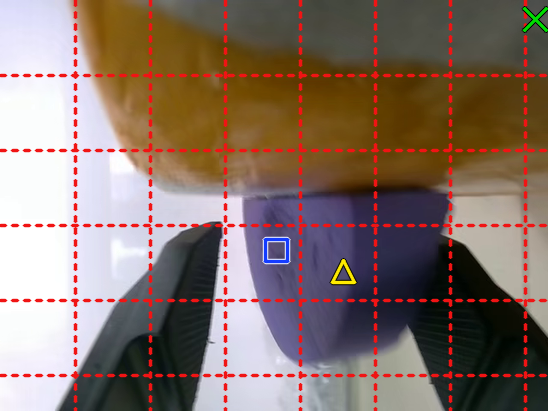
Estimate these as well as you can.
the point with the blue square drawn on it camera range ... 11.5 cm
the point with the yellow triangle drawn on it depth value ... 6.8 cm
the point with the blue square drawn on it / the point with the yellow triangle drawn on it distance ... 4.8 cm
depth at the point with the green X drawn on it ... 6.1 cm
